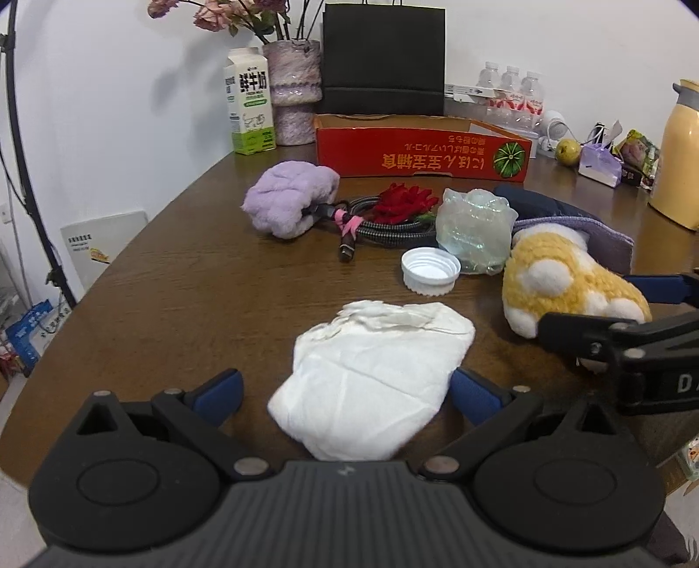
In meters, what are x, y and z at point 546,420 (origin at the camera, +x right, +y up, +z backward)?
(0.058, -0.038, -0.078)

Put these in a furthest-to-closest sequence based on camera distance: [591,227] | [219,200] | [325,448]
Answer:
1. [219,200]
2. [591,227]
3. [325,448]

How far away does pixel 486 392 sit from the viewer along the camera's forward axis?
108 mm

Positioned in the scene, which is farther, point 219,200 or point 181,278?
point 219,200

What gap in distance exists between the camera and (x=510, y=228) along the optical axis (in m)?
0.212

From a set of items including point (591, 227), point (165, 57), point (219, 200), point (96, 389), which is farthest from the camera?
point (165, 57)

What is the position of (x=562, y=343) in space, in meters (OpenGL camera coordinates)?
(0.097, -0.023, -0.123)

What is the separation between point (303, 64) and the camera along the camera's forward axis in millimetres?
550

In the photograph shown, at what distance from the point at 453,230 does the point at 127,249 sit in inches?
12.69

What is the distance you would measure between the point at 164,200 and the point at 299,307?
0.854 metres

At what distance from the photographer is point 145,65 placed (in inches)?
23.21

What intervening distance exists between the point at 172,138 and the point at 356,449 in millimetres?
914

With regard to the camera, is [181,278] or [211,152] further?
[211,152]

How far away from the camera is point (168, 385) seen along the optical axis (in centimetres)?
15.8

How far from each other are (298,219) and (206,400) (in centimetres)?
18.7

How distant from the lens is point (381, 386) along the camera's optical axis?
138 mm

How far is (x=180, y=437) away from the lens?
70 millimetres

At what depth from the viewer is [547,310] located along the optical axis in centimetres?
15.3

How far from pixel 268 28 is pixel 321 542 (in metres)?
0.759

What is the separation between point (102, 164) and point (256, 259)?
90.7 cm

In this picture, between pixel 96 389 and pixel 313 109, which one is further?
pixel 313 109

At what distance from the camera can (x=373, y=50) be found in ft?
1.783

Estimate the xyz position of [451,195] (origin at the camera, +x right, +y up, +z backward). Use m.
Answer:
(0.074, 0.068, -0.218)
